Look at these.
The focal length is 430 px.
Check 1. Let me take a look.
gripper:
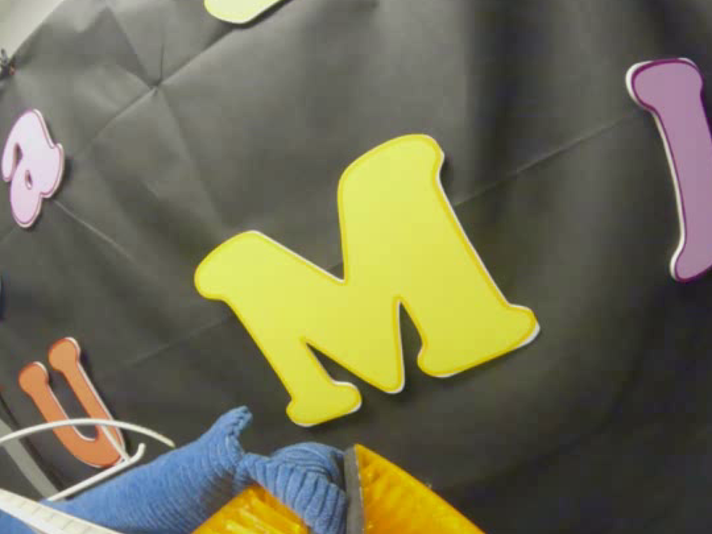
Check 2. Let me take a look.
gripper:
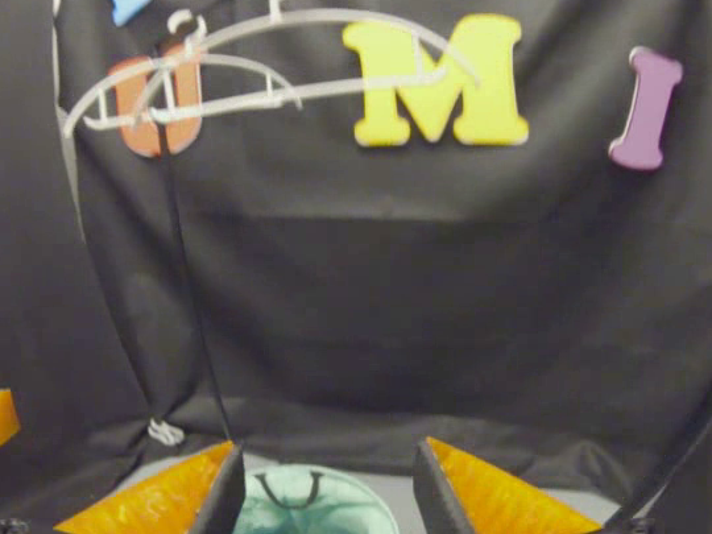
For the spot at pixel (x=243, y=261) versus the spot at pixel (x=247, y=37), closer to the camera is the spot at pixel (x=247, y=37).
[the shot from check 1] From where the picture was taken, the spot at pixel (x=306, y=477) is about 11 cm away.
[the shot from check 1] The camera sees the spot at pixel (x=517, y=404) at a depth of 46 cm.
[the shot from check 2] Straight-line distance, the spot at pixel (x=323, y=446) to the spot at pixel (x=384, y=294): 61 cm.
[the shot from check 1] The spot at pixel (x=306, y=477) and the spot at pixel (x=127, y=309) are 57 cm apart.
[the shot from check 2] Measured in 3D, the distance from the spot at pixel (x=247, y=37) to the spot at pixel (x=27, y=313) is 98 cm.
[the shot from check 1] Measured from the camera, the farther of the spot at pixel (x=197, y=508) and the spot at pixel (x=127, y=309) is the spot at pixel (x=127, y=309).
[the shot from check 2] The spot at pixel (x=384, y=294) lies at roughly 95 cm from the camera.
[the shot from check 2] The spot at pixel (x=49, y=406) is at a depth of 96 cm.
